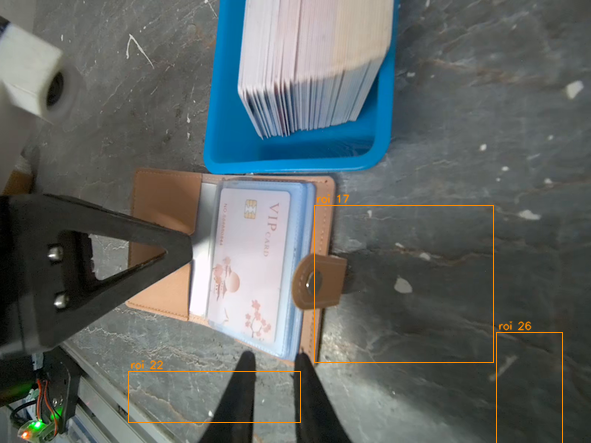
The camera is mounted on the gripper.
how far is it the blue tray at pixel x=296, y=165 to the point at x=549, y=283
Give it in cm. 11.2
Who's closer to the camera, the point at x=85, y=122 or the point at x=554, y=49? point at x=554, y=49
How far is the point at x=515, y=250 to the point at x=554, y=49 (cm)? 7.8
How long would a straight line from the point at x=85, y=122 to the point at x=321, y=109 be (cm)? 33.1
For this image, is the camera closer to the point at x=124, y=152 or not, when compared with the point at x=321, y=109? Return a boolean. false
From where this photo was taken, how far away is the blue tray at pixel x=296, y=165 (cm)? 11.5
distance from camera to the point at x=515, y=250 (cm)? 11.2
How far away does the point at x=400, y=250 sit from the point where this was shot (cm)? 13.0
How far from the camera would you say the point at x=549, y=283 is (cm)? 10.7
